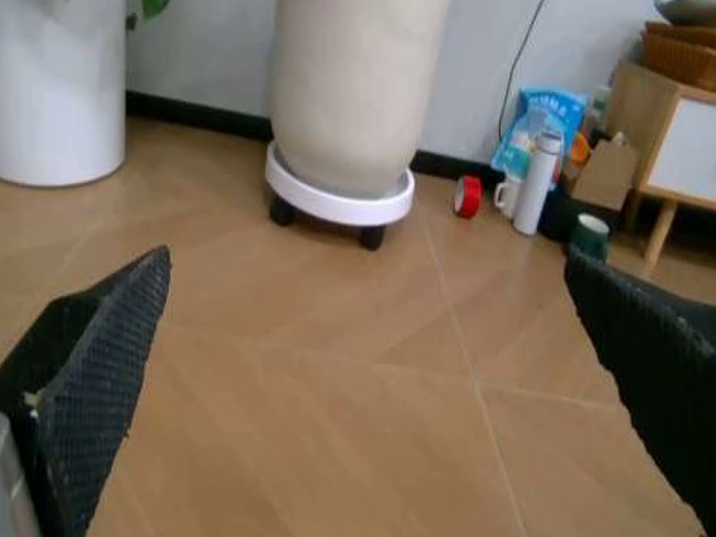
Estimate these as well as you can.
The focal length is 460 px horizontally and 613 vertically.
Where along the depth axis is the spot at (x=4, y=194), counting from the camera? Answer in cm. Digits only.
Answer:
98.3
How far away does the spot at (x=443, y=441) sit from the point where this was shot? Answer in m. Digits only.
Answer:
0.763
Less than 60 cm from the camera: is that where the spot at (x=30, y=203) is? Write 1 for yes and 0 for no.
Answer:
0
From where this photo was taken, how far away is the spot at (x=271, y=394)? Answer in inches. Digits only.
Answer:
29.3
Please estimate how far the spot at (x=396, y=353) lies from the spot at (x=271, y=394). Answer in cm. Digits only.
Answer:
26.2
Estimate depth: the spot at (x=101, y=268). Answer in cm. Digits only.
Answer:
87.6
